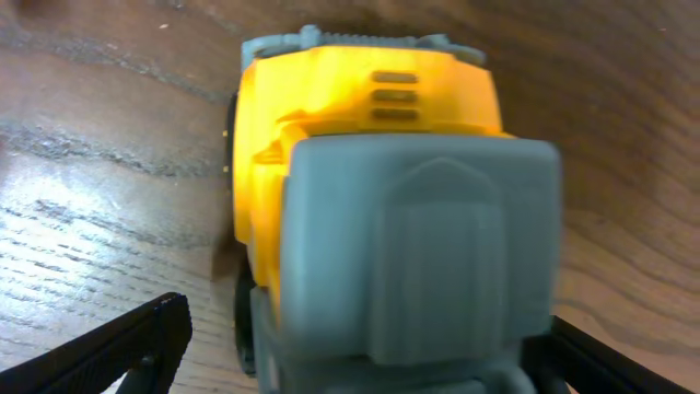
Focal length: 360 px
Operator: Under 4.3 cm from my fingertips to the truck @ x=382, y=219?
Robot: No
